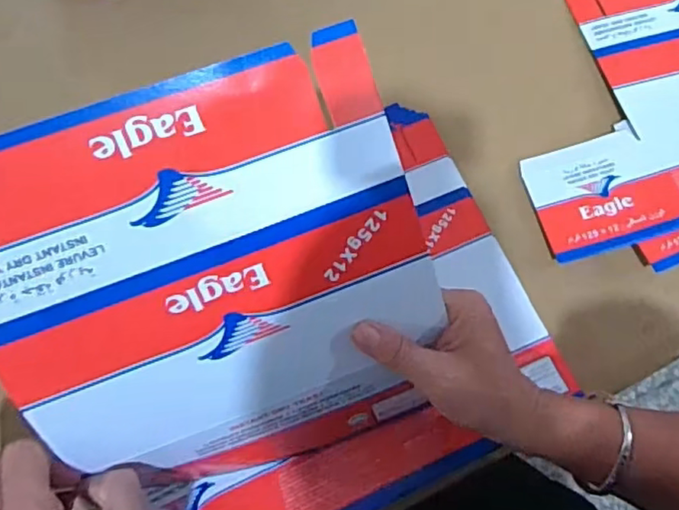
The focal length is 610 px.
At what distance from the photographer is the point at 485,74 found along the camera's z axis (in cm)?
59.7

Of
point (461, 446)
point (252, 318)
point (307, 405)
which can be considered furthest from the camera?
point (461, 446)

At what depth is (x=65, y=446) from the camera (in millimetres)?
391

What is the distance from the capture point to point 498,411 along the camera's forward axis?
362 mm

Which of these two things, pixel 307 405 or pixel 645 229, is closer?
pixel 307 405

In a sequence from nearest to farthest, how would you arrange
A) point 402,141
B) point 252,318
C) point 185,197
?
point 185,197 < point 252,318 < point 402,141

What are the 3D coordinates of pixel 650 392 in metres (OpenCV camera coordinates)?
(0.610, 0.261, 1.178)

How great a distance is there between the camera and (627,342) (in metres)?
0.498

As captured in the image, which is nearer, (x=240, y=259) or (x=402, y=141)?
(x=240, y=259)

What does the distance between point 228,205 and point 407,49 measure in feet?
1.222

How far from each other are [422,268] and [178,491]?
0.838 ft

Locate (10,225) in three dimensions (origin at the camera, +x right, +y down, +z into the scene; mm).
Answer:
(-204, -22, 412)

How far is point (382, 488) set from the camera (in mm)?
460

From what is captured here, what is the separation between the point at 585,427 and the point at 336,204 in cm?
19.9

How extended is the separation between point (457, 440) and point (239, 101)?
0.290m

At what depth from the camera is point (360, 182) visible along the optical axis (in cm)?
33.2

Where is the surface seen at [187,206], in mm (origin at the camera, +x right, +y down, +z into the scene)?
(-76, -27, 326)

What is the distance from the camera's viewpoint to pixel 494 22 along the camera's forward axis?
2.041ft

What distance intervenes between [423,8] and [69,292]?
1.545 ft

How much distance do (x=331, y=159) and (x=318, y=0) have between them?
37.7 centimetres

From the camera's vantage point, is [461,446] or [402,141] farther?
[402,141]

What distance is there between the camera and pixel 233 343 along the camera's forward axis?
364 mm

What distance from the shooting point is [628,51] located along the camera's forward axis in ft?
1.873
